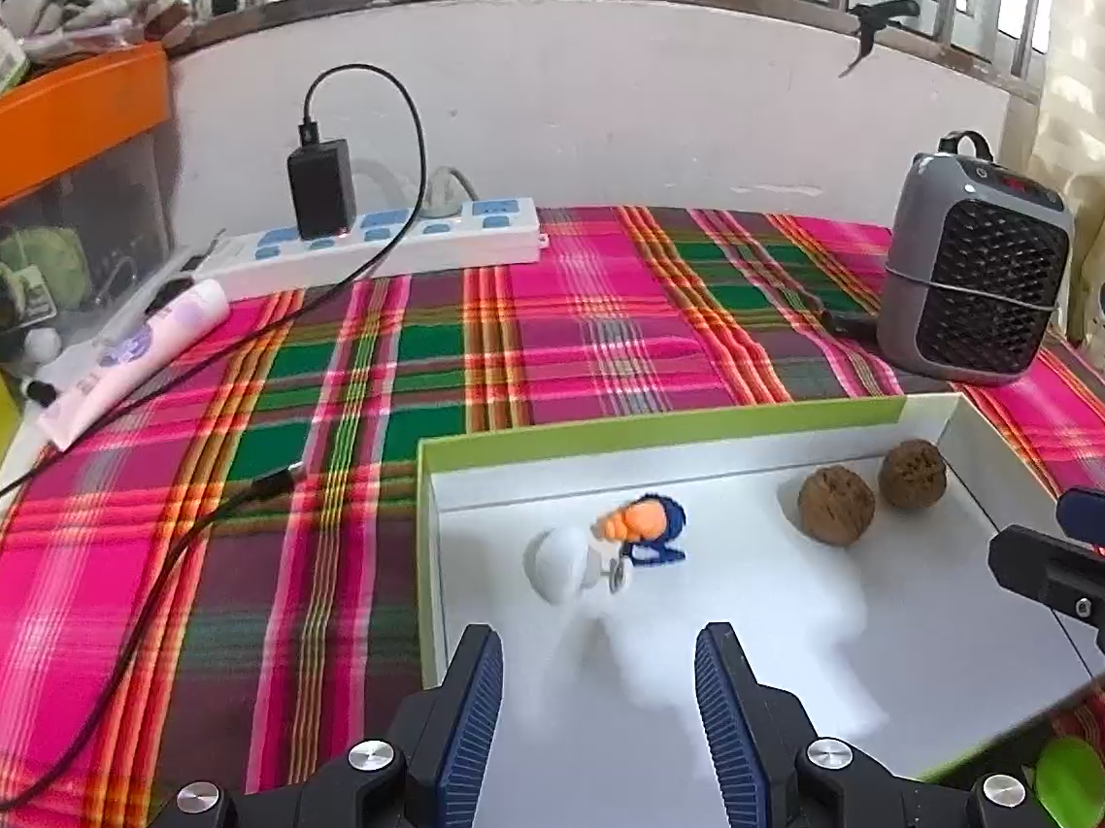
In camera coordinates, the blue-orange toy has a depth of 199 mm.
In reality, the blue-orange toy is 31 mm wide.
